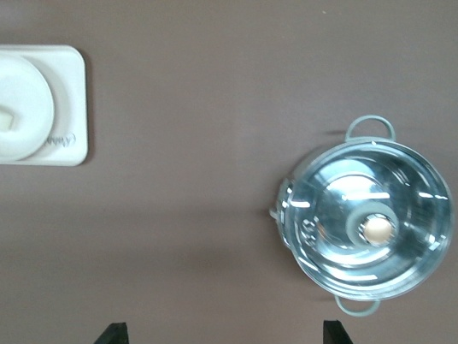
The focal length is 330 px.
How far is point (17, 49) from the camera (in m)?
0.621
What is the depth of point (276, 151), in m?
0.610
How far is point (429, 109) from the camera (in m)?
0.577
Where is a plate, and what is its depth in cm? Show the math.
Location: (13, 103)
Opposite edges: (13, 56), (13, 160)
Span in the image = 160 − 56 = 104 px
Physical span ≈ 19.7 cm
Depth = focal length × physical span / span in the image = 330 × 19.7 / 104 = 62.5 cm
